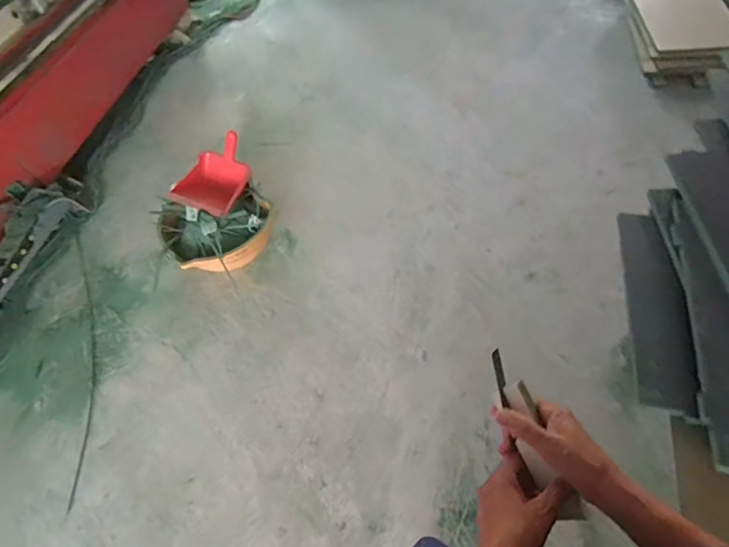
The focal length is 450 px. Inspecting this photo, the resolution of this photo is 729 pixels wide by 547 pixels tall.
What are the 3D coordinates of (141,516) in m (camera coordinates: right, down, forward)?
(-0.635, 0.693, 1.275)

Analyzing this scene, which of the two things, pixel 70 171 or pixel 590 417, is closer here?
pixel 590 417

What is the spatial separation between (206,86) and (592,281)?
1.912m

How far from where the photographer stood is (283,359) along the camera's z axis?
151.3cm

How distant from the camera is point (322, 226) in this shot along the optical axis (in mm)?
1807

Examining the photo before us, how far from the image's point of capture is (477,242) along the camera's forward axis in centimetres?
166.5

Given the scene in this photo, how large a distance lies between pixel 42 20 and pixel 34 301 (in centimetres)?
109.1

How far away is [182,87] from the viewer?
7.086 ft

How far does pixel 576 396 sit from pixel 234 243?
1.192m

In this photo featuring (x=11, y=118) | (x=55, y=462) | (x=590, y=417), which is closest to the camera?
(x=590, y=417)

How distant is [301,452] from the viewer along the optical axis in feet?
4.392

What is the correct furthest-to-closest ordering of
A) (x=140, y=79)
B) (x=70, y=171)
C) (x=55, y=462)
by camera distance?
(x=140, y=79)
(x=70, y=171)
(x=55, y=462)

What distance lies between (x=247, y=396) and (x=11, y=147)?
1.360 m

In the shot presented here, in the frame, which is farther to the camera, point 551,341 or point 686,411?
point 551,341

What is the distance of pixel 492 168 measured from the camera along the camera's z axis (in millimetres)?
1874

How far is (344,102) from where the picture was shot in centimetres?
231.8

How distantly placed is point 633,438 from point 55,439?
5.566ft

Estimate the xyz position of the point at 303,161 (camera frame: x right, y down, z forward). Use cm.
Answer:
(-26.8, -49.5, 198.1)

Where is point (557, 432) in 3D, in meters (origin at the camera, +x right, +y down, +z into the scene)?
(0.187, 0.154, 0.433)

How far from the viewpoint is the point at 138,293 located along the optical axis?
5.546 ft

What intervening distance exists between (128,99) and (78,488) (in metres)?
1.689

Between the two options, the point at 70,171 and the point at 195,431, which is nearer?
the point at 195,431

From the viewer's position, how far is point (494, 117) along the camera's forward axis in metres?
2.129
